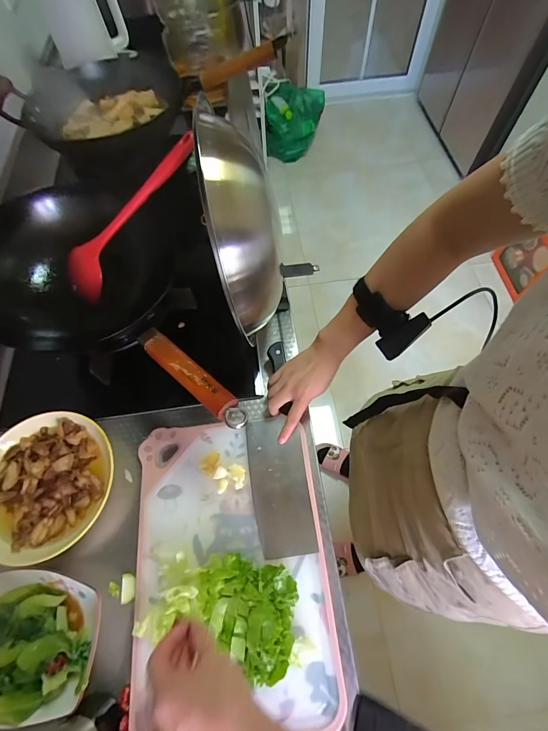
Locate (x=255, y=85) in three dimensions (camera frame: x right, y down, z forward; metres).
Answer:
(-0.076, -1.163, 1.398)

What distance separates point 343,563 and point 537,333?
42.05 inches

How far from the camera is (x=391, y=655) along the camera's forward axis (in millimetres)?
1073

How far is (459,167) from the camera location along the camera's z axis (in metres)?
1.893

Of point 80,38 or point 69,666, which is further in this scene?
point 80,38

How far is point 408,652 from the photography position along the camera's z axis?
107.6cm

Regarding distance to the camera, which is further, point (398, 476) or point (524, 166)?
point (398, 476)

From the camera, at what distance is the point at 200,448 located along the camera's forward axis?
1.695 feet

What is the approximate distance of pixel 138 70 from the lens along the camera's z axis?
27.76 inches

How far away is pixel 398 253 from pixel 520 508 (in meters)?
0.266

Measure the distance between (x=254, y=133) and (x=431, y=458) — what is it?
4.067 feet

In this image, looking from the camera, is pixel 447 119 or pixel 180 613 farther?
pixel 447 119

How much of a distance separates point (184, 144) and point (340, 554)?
3.836 feet

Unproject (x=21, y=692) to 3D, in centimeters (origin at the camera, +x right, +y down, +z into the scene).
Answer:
(-27.5, 35.6, 36.6)

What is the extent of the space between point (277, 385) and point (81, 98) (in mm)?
744

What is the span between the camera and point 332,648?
0.407m

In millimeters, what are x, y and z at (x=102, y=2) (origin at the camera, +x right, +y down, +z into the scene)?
(-444, -938, 869)

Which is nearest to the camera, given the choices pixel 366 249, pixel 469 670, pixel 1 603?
pixel 1 603

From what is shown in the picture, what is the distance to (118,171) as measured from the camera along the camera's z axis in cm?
63.8

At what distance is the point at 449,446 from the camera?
36.0 cm

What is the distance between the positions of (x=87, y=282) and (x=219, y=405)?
0.355 m

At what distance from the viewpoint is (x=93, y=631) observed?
40.3cm

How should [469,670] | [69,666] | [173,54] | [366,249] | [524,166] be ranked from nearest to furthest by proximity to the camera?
[524,166]
[69,666]
[173,54]
[469,670]
[366,249]
